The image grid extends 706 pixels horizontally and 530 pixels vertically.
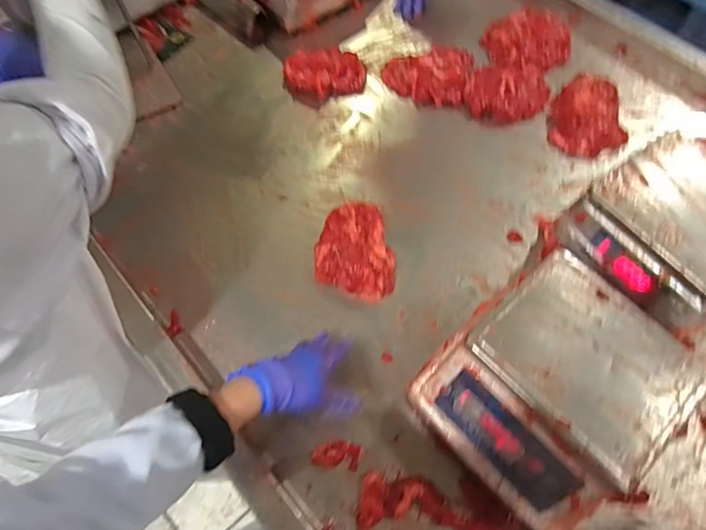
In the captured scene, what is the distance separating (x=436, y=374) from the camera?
56.7 cm

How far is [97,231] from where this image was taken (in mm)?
702

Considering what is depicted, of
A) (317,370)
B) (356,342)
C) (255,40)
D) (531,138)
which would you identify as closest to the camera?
(317,370)

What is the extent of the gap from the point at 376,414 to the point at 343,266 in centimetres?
20.4

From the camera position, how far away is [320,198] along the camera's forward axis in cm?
78.3

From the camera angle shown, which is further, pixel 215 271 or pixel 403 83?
pixel 403 83

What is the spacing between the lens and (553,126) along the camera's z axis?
0.829m

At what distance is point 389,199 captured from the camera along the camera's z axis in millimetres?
791

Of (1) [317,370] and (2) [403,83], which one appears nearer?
(1) [317,370]

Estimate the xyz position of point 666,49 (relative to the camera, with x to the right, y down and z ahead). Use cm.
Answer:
(56.2, -38.5, 86.6)

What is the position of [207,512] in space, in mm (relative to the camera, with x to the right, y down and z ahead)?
(-395, 674, 1279)

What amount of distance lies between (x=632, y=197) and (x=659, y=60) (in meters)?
0.404

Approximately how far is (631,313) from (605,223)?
0.178 metres

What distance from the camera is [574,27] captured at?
0.925 m

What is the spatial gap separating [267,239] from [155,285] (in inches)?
6.94

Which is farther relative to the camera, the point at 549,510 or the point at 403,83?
the point at 403,83

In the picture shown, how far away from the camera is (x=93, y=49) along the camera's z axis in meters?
0.509

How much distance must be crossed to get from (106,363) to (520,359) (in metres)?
0.493

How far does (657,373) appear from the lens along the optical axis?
0.499 metres

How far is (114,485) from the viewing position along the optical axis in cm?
36.5

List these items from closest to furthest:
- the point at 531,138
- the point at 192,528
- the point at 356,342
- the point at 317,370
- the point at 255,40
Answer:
1. the point at 317,370
2. the point at 356,342
3. the point at 531,138
4. the point at 255,40
5. the point at 192,528

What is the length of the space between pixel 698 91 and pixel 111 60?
941 mm

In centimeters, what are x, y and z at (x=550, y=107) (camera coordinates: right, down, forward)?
(35.2, -28.0, 85.5)
